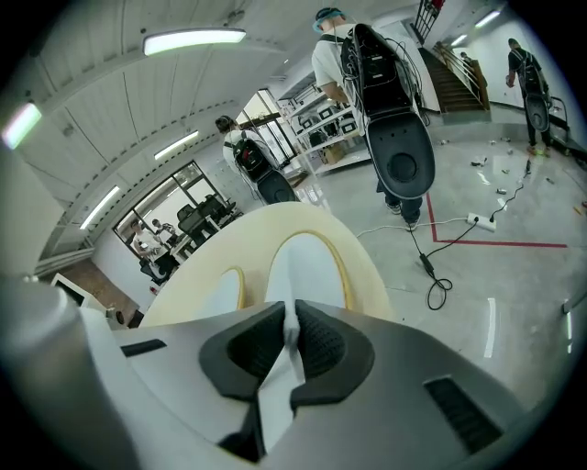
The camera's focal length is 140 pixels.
Which has more distance from the camera: point (231, 233) or point (173, 163)? -> Point (173, 163).
Estimate depth: point (310, 177). (Unit: meters) -> 3.35 m.
Can you tell me whether point (398, 261) or point (301, 103) is closer to the camera? -> Point (398, 261).
